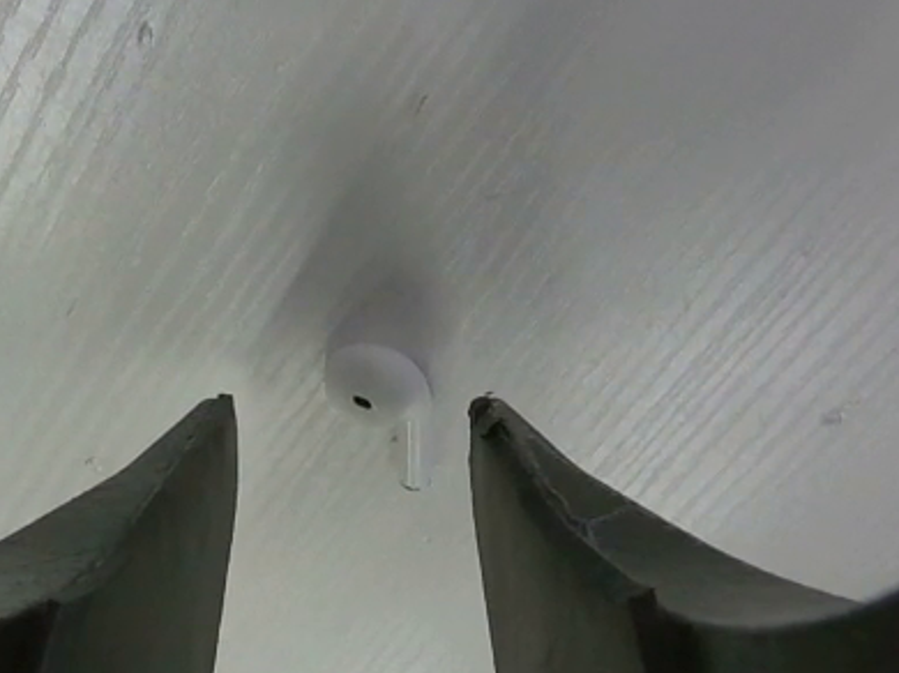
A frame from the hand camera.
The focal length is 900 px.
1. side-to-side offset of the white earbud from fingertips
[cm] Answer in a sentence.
The left/right displacement of the white earbud relative to the tool tip is 0.4 centimeters right.
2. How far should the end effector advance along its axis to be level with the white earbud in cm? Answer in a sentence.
The fingertips would draw even with the white earbud after a forward move of 1.1 centimeters.
